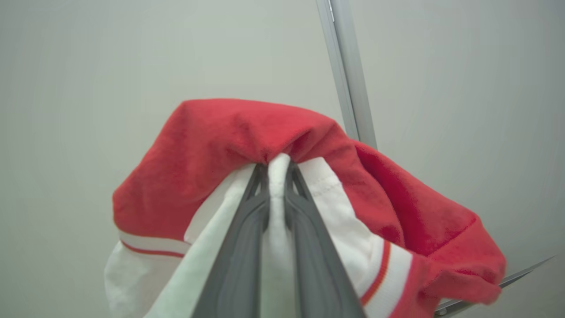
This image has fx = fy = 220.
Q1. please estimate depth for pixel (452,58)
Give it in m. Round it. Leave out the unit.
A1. 0.51

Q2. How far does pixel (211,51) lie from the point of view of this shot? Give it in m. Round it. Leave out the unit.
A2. 0.46

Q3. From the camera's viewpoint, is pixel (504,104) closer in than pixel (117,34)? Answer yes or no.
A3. No

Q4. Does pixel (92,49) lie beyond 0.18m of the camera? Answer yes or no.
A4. Yes

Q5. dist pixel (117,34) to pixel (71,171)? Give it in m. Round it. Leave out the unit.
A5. 0.31

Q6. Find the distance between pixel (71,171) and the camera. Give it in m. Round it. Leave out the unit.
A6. 0.46

